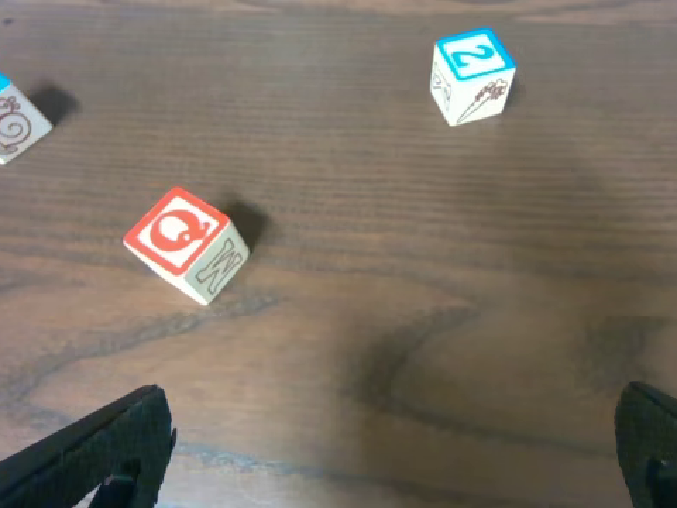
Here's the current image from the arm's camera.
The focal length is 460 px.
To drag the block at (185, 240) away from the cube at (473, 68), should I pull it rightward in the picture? No.
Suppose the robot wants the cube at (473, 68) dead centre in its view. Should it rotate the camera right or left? Right.
